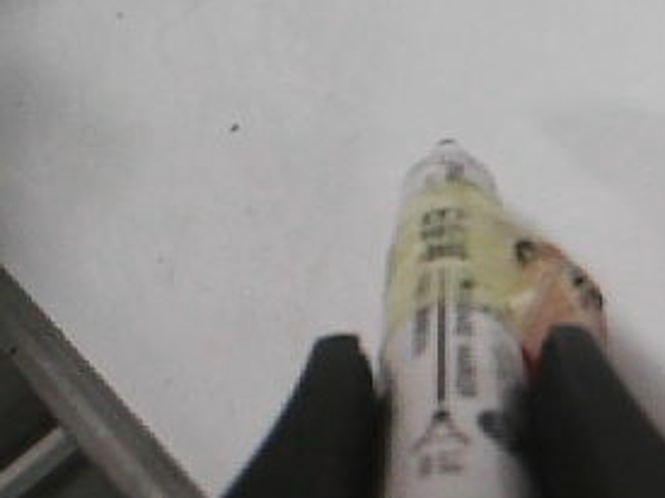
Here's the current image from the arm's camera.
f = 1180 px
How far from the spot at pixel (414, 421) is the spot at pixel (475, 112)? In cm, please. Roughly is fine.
15 centimetres

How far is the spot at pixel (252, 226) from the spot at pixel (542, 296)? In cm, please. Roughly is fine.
11 centimetres

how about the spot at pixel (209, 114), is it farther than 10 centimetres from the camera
yep

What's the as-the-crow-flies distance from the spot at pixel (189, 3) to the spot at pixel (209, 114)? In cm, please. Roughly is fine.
3 centimetres

